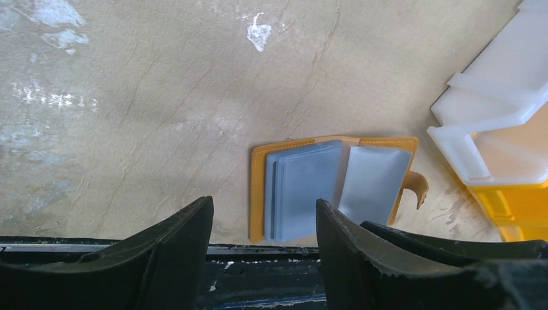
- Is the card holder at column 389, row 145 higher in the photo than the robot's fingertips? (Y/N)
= Y
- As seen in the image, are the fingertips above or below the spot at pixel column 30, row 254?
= above
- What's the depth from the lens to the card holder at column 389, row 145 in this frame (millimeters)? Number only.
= 254
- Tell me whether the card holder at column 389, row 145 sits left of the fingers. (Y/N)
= N
